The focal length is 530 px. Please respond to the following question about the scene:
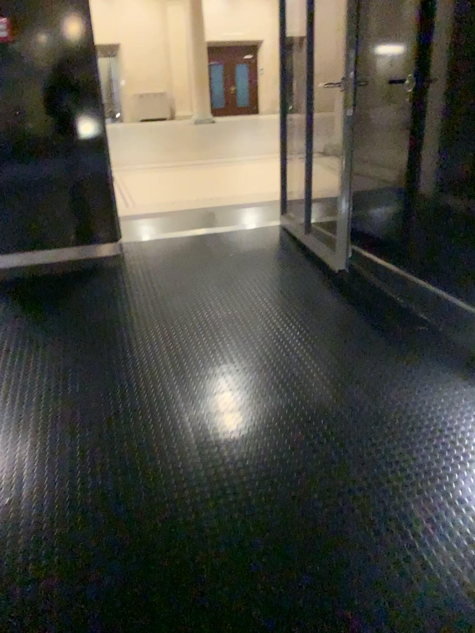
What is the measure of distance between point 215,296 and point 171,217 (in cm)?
169

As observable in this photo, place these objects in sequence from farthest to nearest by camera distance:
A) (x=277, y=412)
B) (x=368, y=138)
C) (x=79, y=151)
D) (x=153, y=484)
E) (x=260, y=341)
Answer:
1. (x=79, y=151)
2. (x=368, y=138)
3. (x=260, y=341)
4. (x=277, y=412)
5. (x=153, y=484)

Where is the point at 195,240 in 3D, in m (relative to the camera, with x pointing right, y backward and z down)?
(-0.34, -4.35, -0.58)

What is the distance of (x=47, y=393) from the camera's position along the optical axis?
2260 millimetres

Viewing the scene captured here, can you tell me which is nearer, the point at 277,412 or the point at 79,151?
the point at 277,412

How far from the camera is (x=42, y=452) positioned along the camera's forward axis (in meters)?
1.93

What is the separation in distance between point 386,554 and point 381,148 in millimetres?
2118

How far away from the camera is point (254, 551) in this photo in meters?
1.53

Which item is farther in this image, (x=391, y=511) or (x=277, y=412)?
(x=277, y=412)

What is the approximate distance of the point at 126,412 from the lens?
7.02 feet

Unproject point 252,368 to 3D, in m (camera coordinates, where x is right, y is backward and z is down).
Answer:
(0.07, -2.42, 0.27)

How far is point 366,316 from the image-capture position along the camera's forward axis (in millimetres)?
2850

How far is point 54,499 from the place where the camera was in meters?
1.72

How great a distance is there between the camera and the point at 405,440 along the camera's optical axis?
1.94m

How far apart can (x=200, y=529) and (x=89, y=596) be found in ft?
1.18

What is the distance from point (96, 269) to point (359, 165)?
5.83ft

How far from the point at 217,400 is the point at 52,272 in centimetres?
179

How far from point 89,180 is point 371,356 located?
2257mm

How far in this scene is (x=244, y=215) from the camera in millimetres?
4574

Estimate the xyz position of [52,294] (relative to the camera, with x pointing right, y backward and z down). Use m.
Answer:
(-1.11, -3.17, -0.09)

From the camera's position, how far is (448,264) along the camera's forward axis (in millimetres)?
2666

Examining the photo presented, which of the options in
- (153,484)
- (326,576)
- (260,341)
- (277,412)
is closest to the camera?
(326,576)
